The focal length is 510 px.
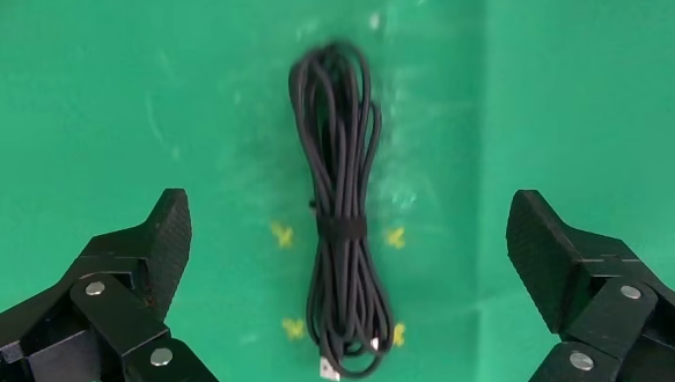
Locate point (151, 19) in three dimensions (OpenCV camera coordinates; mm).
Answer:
(-102, -94, 268)

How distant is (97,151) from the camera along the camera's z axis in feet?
0.960

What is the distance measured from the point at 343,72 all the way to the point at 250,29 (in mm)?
55

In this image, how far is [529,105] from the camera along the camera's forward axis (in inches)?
10.22

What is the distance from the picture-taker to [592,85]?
0.832ft

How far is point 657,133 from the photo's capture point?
25.6 cm

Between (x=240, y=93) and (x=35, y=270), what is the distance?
0.596ft

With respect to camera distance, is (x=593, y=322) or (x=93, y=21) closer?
(x=593, y=322)

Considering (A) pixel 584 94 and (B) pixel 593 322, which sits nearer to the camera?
(B) pixel 593 322

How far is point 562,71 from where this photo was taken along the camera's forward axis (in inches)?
9.97

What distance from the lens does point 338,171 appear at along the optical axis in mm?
262

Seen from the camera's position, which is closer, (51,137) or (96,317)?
(96,317)

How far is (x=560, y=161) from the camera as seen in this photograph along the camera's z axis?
0.870 ft

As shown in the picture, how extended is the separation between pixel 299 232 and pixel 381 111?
84 mm

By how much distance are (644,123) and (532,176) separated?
0.060m

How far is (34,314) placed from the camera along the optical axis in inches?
3.89

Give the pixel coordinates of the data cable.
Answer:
(343, 214)

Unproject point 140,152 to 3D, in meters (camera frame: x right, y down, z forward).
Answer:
(-0.115, -0.023, 0.290)
